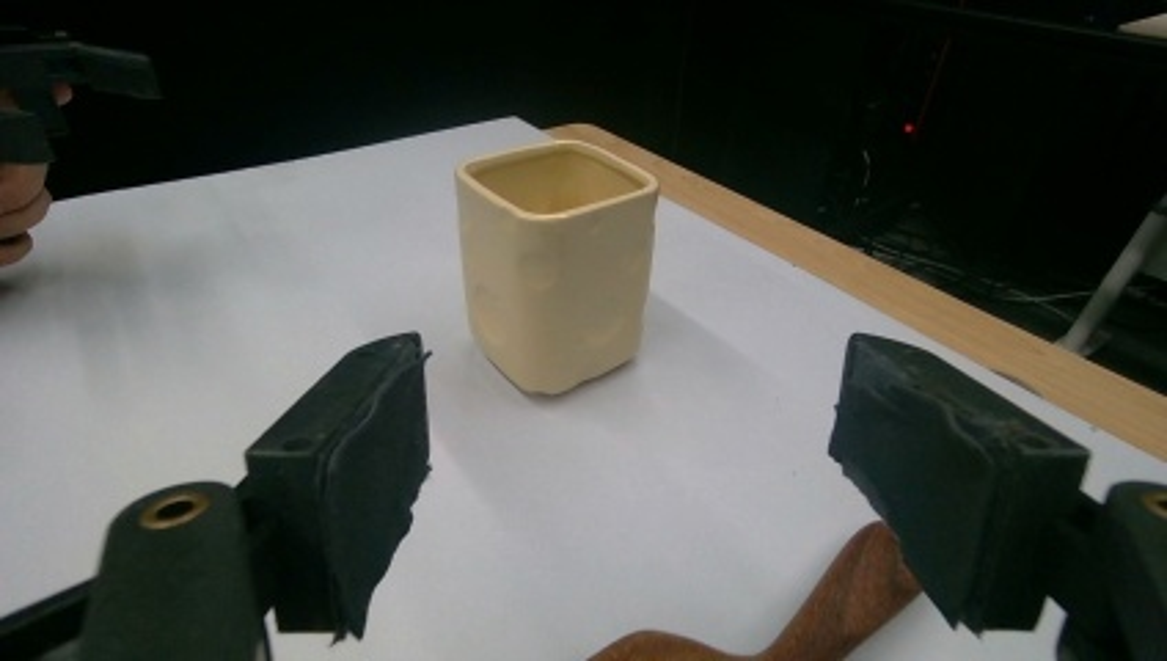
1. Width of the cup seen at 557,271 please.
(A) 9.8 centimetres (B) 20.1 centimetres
(A) 9.8 centimetres
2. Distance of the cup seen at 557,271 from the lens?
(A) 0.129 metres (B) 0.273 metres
(B) 0.273 metres
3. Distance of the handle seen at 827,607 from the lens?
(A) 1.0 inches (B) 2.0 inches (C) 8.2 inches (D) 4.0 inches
(C) 8.2 inches
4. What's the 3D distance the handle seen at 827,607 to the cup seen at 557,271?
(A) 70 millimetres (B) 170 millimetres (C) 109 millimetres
(B) 170 millimetres
